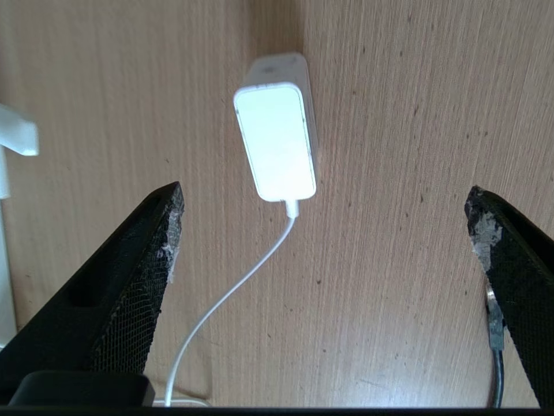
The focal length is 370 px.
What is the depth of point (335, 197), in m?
0.220
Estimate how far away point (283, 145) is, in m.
0.161
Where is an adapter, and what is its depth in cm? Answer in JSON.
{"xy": [273, 106], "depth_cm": 15.1}
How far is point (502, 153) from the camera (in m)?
0.198
